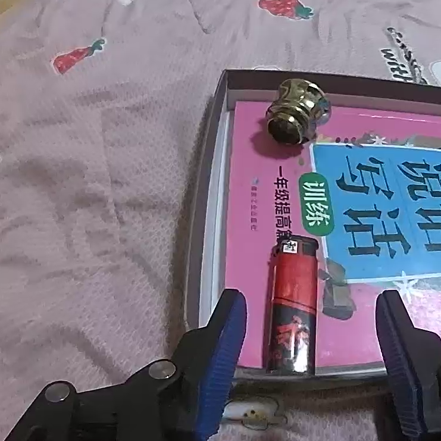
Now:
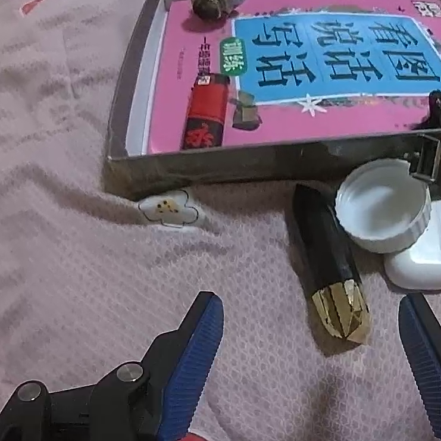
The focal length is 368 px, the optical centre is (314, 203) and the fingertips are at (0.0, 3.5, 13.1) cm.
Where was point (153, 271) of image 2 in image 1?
out of view
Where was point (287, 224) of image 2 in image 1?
[377, 426]
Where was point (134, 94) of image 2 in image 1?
[203, 249]
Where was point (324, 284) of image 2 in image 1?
out of view
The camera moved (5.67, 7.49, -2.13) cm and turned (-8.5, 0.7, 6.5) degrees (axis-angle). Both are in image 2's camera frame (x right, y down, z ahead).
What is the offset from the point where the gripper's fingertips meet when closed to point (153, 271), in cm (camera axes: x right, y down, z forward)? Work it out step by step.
In image 1: out of view, so can't triangulate
Depth by eye ≈ 17.0 cm
Right of the camera ≈ -8.1 cm
Down from the camera ≈ 3.4 cm
From the fingertips = (right, down, depth) - fingertips = (-8.1, 3.4, 17.0) - (0.0, 3.5, 13.1) = (-8.1, -0.1, 3.9) cm
Is that point where the fingertips would close? no
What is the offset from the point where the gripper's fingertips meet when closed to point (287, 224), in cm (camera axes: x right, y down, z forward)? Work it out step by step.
In image 1: (377, 426)
Lens distortion: too large to triangulate
Depth by eye ≈ 20.1 cm
Right of the camera = (x - centre x) × depth / focal length = (287 - 314) × 20.1 / 368 = -1.5 cm
Down from the camera = (y - centre y) × depth / focal length = (224 - 203) × 20.1 / 368 = 1.1 cm
From the fingertips = (right, down, depth) - fingertips = (-1.5, 1.1, 20.1) - (0.0, 3.5, 13.1) = (-1.5, -2.4, 7.0) cm
Is that point where the fingertips would close? no
